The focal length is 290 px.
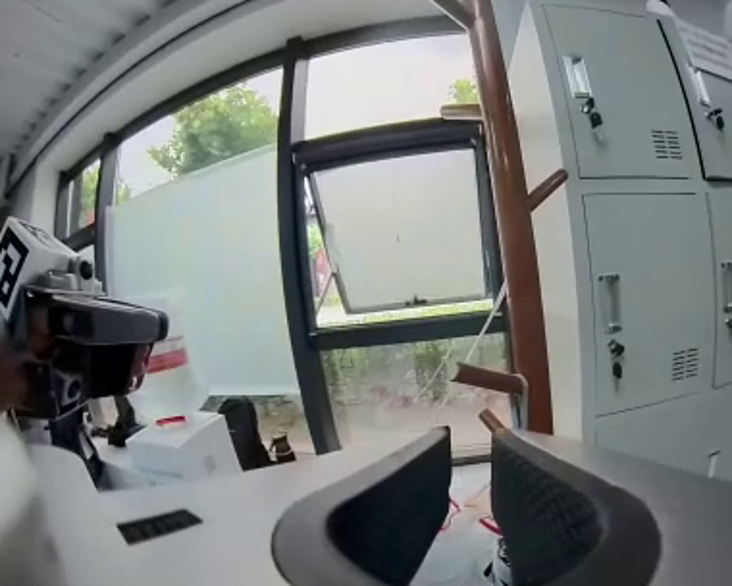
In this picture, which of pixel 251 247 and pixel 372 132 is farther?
pixel 251 247

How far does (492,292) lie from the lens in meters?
1.153

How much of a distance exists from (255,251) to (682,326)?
1593 mm

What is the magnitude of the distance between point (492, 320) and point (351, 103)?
1.219 m

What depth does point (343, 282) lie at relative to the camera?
1489 millimetres

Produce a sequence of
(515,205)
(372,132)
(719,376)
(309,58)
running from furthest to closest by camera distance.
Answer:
(309,58)
(372,132)
(719,376)
(515,205)

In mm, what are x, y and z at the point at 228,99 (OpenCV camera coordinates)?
(-850, -1059, 1522)

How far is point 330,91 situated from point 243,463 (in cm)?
181.5

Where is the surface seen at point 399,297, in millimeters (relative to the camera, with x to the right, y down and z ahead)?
(159, 24, 1422)

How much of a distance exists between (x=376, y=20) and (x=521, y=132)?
3.868 ft

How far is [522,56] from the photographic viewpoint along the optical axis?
1.641 feet

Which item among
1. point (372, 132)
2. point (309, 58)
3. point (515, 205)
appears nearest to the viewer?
point (515, 205)

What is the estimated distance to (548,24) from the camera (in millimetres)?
375

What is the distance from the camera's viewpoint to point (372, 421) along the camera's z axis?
4.728ft

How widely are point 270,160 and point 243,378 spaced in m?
1.073

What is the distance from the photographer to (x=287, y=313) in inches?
52.19

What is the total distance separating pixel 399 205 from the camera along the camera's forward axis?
1305 mm

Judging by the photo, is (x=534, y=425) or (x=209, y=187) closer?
(x=534, y=425)

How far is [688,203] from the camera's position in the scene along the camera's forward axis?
304 millimetres

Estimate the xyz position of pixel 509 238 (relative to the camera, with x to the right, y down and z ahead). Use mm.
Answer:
(124, -49, 232)

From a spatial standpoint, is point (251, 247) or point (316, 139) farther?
point (251, 247)

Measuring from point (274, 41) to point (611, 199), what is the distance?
179.1 cm

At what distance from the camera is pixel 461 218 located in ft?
4.082
